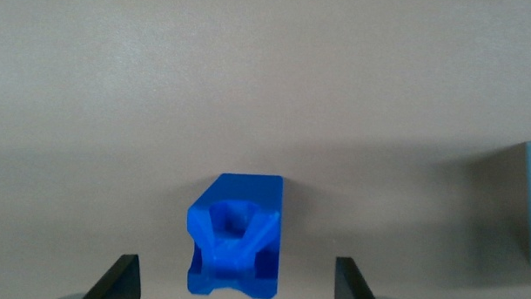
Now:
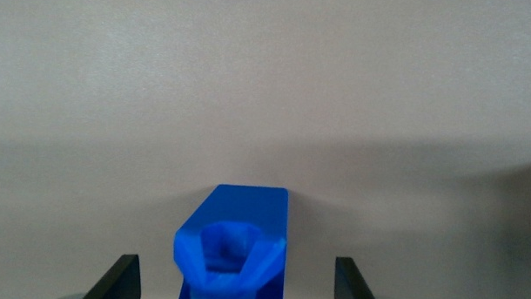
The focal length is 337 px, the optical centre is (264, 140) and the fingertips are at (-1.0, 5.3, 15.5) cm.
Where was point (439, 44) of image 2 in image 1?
[412, 48]
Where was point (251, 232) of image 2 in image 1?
[251, 207]
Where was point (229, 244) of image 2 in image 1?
[232, 219]
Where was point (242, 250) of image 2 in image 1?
[243, 224]
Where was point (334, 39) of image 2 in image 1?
[321, 44]
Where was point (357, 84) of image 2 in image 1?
[341, 83]
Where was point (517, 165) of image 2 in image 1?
[479, 155]
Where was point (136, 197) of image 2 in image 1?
[147, 186]
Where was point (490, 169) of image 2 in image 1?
[458, 159]
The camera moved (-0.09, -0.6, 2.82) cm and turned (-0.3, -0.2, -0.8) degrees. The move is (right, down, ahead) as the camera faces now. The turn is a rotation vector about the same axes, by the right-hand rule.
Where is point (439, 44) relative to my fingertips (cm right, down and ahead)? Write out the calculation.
Same point in image 1: (412, 48)
Lens distortion: small
Corrected for the turn = (412, 48) rotated by (0.3, 0.2, 0.8) degrees = (415, 48)
Parallax in x = 415 − 439 = -24 px
Pixels from centre = 415 − 264 = 151 px
Depth = (focal length × move right − pixels from centre × move ahead) ÷ parallax = (337 × (-0.09) − 151 × 2.82) ÷ (-24) = (-30.33 − 425.82) ÷ (-24) = -456.15 ÷ (-24) = 19.0 cm
Right of the camera ≈ 10.0 cm
Down from the camera ≈ -5.5 cm
From the fingertips = (right, down, depth) − fingertips = (10.0, -5.5, 19.0) − (-1.0, 5.3, 15.5) = (11.0, -10.8, 3.5) cm
If I closed now, would that point be between the fingertips? no
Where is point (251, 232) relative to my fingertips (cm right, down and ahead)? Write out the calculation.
Same point in image 1: (251, 207)
Lens distortion: small
Corrected for the turn = (251, 207) rotated by (0.3, 0.2, 0.8) degrees = (251, 205)
Parallax in y = 205 − 232 = -27 px
Pixels from centre = 205 − 140 = 65 px
Depth = (focal length × move down − pixels from centre × move ahead) ÷ parallax = (337 × (-0.6) − 65 × 2.82) ÷ (-27) = (-202.2 − 183.3) ÷ (-27) = -385.5 ÷ (-27) = 14.3 cm
Right of the camera = (x − centre x) × depth ÷ focal length = (251 − 264) × 14.3 ÷ 337 = -0.6 cm
Down from the camera = (y − centre y) × depth ÷ focal length = (232 − 140) × 14.3 ÷ 337 = 3.9 cm
From the fingertips = (right, down, depth) − fingertips = (-0.6, 3.9, 14.3) − (-1.0, 5.3, 15.5) = (0.4, -1.4, -1.2) cm
If I closed now, would that point be between the fingertips? maybe
